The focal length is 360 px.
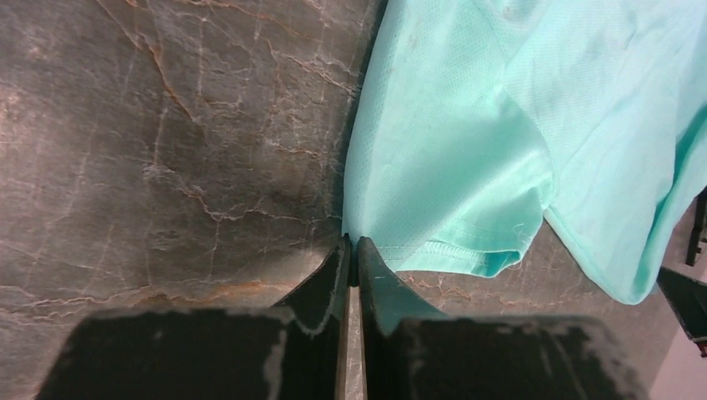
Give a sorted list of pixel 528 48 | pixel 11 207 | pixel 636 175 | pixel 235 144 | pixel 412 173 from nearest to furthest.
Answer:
1. pixel 11 207
2. pixel 235 144
3. pixel 412 173
4. pixel 528 48
5. pixel 636 175

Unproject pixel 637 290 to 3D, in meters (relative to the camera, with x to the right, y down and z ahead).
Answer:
(0.300, 0.097, 0.385)

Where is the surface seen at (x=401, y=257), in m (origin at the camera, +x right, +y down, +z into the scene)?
(0.020, 0.027, 0.174)

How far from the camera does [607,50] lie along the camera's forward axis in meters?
0.24

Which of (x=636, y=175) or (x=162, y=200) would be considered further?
(x=636, y=175)

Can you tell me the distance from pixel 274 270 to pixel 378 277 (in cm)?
6.0

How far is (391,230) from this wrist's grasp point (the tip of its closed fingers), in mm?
25

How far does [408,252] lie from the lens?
175 mm

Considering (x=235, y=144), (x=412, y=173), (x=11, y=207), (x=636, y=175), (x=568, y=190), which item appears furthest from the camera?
(x=636, y=175)

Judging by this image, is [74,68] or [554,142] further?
[554,142]

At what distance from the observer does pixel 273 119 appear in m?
0.13

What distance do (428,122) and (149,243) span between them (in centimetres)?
12.4

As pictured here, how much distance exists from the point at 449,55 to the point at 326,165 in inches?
3.04

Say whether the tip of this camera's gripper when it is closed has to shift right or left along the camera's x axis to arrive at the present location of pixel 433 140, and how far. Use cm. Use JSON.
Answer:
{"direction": "right", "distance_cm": 3.7}

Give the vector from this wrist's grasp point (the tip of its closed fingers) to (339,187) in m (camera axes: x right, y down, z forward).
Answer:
(-0.006, -0.024, 0.003)

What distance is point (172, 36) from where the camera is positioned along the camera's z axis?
0.10 metres

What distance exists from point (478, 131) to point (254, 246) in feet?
0.41

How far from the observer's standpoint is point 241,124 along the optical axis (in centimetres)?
12.3

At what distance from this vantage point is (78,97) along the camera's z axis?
0.10 metres

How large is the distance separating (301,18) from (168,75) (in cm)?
4.9

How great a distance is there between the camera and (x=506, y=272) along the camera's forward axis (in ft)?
0.82

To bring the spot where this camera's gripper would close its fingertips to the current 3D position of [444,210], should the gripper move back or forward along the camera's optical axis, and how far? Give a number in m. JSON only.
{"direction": "forward", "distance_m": 0.030}

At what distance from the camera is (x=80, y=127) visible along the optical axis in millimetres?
98

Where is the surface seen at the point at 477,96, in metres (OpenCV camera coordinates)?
(0.059, -0.053, 0.181)

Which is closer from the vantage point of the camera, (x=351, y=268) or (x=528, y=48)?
(x=351, y=268)

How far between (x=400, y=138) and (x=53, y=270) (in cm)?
13.1

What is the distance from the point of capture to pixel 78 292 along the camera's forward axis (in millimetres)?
107
